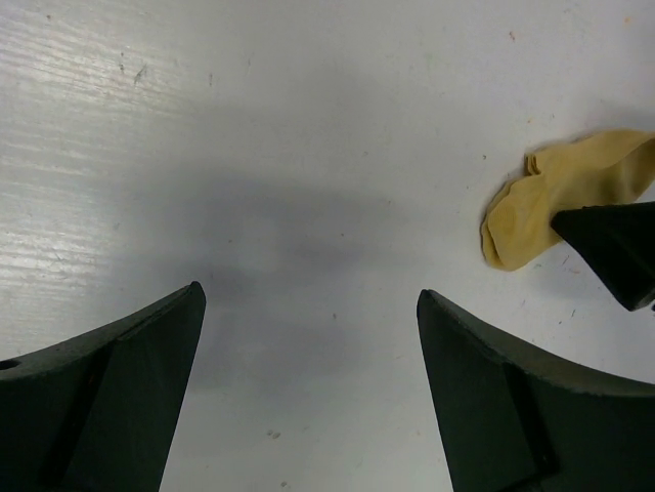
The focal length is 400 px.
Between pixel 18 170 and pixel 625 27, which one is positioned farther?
pixel 625 27

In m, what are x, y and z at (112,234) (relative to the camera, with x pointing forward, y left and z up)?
(0.190, 0.102, 0.007)

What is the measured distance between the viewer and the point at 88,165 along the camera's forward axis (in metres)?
0.18

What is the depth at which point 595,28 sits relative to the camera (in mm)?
273

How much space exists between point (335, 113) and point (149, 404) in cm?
16.8

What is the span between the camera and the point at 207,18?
184 millimetres

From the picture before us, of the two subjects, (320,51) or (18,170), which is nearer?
(18,170)

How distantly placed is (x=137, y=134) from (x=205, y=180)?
0.04m

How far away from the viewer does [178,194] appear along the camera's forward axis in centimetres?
19.7

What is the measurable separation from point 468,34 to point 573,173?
4.86 inches

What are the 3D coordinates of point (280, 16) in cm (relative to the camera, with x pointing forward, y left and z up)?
(19.6, 2.2, 11.4)

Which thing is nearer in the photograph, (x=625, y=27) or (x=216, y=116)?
(x=216, y=116)

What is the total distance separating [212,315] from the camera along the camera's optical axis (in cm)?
21.8

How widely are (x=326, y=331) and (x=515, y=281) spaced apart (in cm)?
15.4

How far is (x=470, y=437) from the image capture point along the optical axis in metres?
0.10

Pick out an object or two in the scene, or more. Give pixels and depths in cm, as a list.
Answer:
- sock (553, 200): 27.6 cm

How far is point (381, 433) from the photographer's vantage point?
0.933 feet

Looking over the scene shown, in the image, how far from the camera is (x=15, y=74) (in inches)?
6.40
